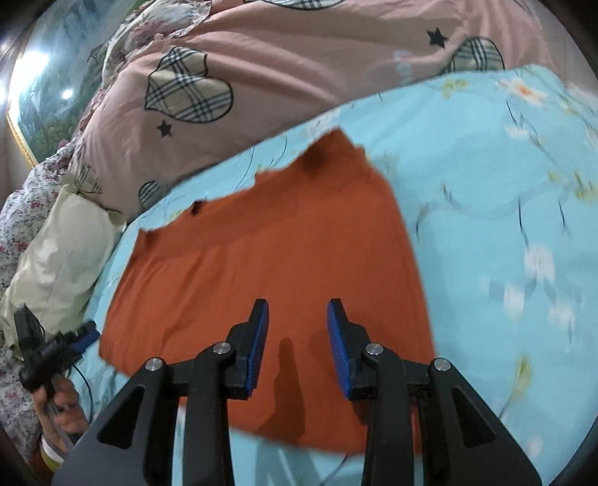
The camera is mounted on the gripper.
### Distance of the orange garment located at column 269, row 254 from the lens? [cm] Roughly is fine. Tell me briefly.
22 centimetres.

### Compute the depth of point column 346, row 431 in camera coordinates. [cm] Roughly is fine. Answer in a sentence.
It's 10 centimetres away.

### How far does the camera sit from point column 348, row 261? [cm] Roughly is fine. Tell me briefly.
Close to 17 centimetres.

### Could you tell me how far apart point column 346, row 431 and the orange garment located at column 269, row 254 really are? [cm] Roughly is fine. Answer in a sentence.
They're about 16 centimetres apart.

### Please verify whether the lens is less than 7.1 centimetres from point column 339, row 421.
no

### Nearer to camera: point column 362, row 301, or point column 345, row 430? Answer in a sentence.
Point column 345, row 430 is in front.

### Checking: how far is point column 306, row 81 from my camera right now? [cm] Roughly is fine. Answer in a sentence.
Its depth is about 32 centimetres.

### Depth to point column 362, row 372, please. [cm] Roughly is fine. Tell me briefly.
Somewhere near 7 centimetres.

